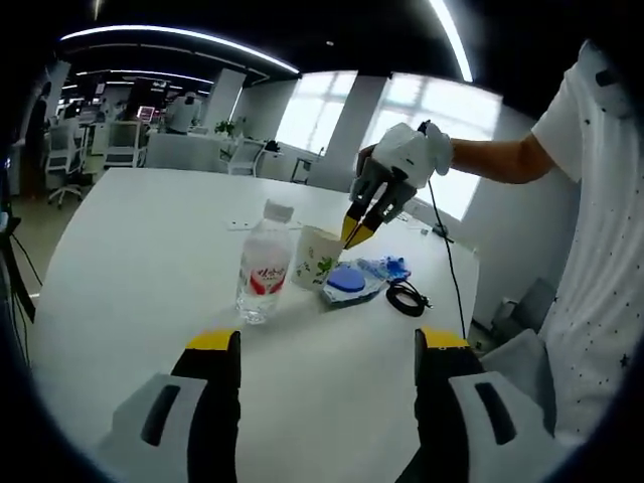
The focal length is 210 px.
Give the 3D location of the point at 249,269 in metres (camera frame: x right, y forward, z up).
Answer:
(-0.093, 0.235, -0.035)

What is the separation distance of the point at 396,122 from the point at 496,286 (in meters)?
2.517

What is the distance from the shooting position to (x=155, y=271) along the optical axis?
0.262 m

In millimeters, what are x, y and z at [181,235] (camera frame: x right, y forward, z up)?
(-316, 378, 7)

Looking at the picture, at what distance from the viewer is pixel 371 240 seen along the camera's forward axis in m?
0.814

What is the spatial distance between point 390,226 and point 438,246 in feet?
1.187

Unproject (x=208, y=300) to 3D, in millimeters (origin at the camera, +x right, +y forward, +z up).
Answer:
(-180, 273, -92)

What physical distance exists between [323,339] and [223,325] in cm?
14.7

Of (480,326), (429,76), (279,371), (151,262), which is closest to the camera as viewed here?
(279,371)

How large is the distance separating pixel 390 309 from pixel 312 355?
23.1 centimetres

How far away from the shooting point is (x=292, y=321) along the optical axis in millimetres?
308

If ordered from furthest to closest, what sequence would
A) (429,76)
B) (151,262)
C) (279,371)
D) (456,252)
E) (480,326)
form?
(429,76) > (480,326) > (456,252) > (151,262) > (279,371)

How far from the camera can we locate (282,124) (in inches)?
163.42

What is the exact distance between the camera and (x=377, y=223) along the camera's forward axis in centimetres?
29.4

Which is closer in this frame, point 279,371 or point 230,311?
point 279,371

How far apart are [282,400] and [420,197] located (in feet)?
8.730

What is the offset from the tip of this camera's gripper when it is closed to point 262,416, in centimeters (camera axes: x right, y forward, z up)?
(-6.6, 3.1, -13.4)

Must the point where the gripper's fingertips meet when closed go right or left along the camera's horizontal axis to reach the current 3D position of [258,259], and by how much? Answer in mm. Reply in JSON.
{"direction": "left", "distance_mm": 77}

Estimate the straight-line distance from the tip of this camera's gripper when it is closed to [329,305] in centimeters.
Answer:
26.1

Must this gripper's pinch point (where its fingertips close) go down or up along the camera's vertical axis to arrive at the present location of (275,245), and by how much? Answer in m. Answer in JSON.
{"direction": "up", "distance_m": 0.044}

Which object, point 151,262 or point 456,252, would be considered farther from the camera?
point 456,252

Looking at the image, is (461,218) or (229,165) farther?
(229,165)

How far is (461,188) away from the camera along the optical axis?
210.1 cm

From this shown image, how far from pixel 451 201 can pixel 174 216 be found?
2.595m

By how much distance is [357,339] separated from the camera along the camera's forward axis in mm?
317

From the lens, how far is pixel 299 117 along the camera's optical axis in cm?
382.6

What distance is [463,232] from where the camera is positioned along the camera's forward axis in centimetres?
209.7
